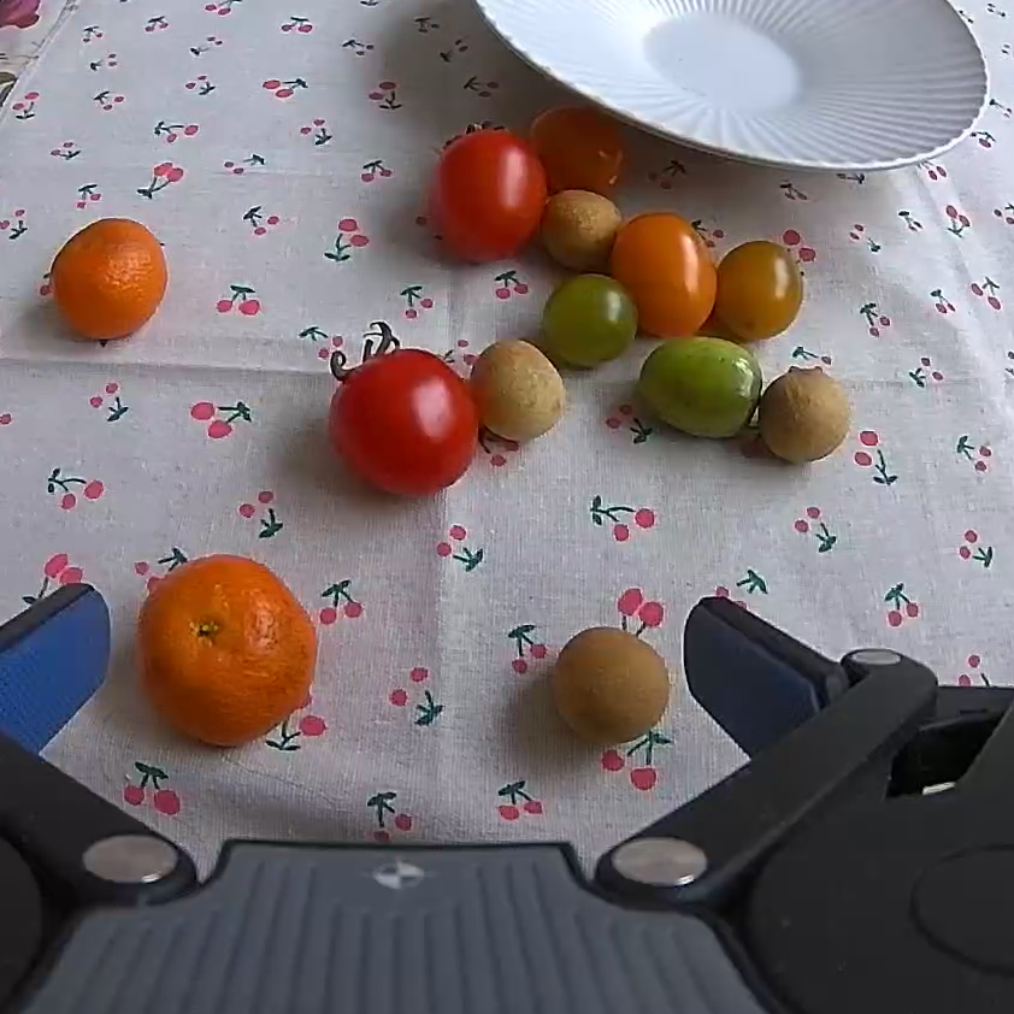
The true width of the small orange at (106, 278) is 37 millimeters.
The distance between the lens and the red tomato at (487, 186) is 267 millimeters.
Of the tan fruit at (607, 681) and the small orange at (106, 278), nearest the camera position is the tan fruit.
